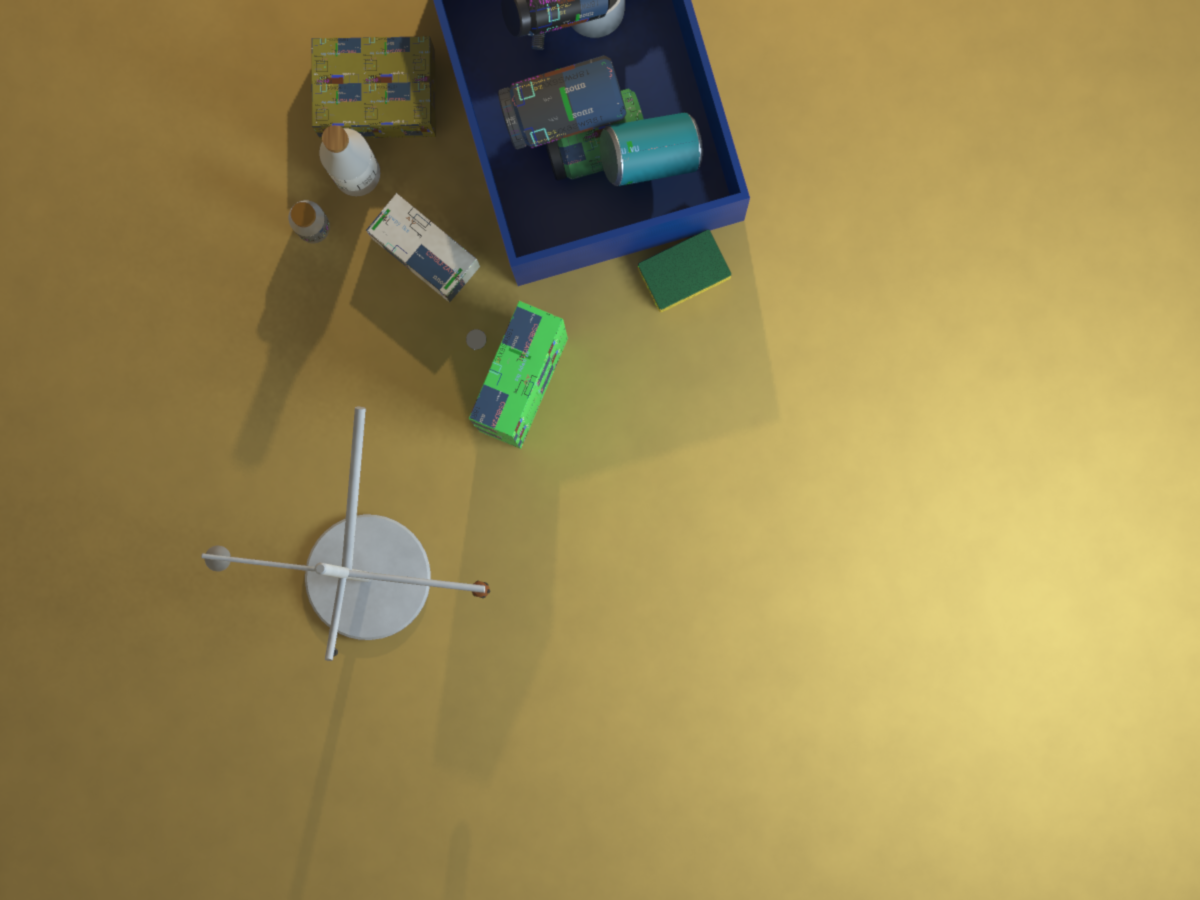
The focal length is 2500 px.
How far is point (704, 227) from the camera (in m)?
3.14
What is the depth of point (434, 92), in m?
3.18
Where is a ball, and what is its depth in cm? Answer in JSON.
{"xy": [217, 563], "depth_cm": 287.6}
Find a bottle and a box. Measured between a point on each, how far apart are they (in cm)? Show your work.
Bottle: pixel (349, 161), depth: about 302.1 cm
Box: pixel (519, 375), depth: about 296.1 cm
Offset across the image: about 33.3 cm
Depth offset = 302.1 - 296.1 = 6.0 cm
Straight-line distance = sqrt(offset across the image^2 + depth offset^2) = sqrt(33.3^2 + 6.0^2) = 33.8 cm
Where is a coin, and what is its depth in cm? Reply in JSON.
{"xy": [476, 339], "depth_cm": 316.9}
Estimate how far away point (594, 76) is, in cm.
302.1
